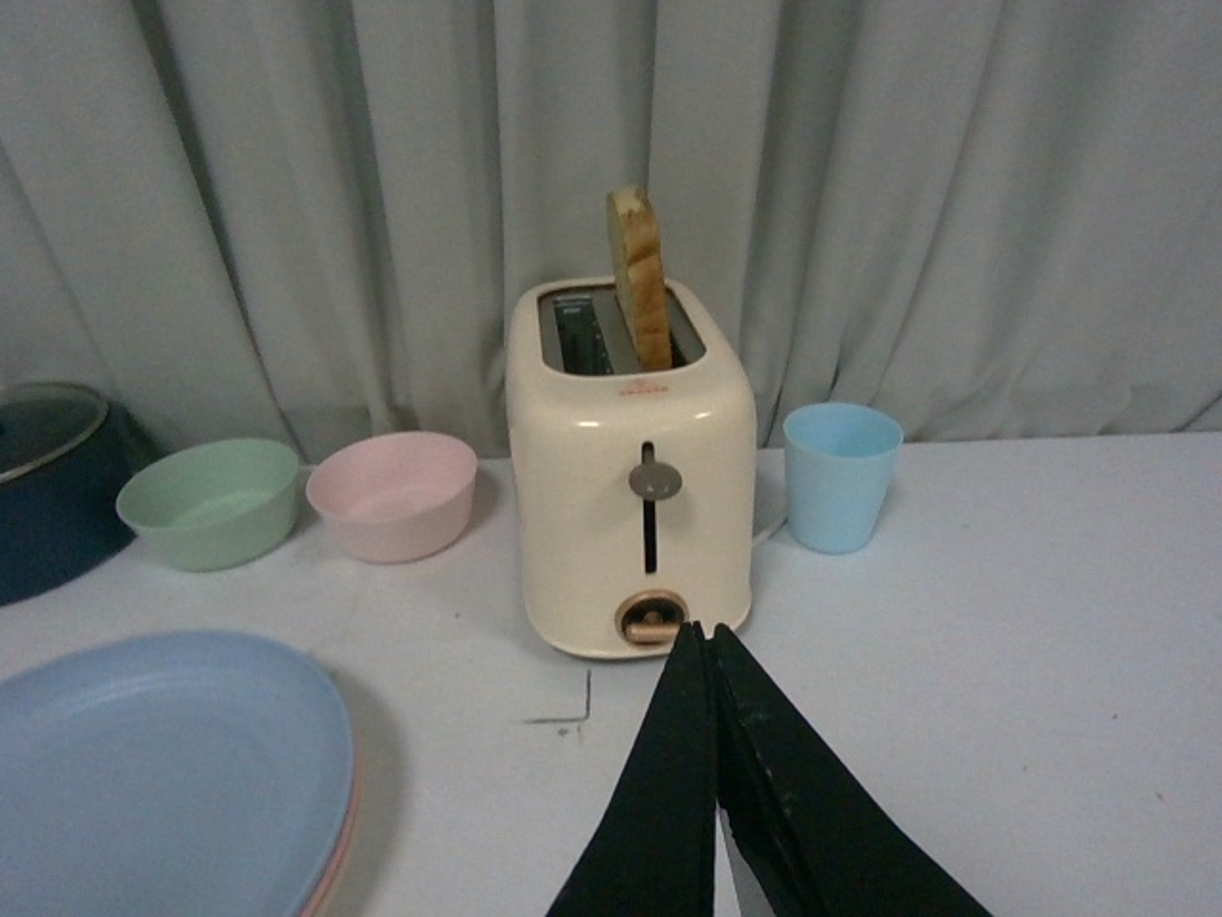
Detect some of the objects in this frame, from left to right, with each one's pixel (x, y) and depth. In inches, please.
1. dark blue pot: [63, 465], 19.6 in
2. blue plate: [178, 772], 14.9 in
3. green bowl: [226, 503], 23.4 in
4. gray curtain: [317, 228], 20.0 in
5. pink bowl: [388, 497], 23.2 in
6. bread slice: [632, 230], 15.6 in
7. cream toaster: [634, 488], 13.7 in
8. blue cup: [823, 491], 19.3 in

